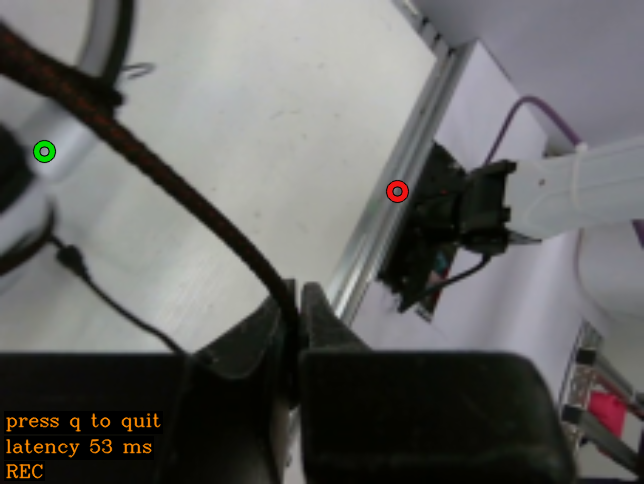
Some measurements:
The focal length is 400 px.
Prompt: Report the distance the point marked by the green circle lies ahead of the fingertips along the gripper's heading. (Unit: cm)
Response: 4.1

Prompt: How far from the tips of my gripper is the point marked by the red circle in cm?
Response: 37.6

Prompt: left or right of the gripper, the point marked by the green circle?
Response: left

